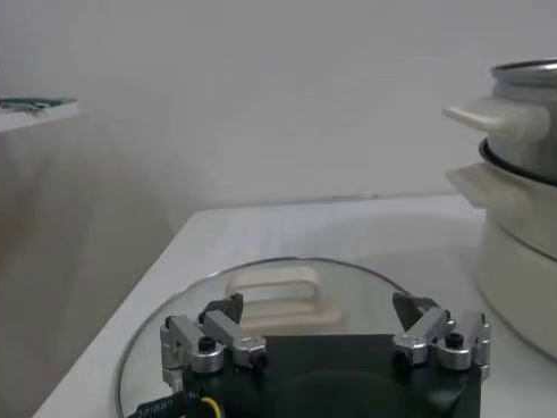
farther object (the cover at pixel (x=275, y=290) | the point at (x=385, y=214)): point at (x=385, y=214)
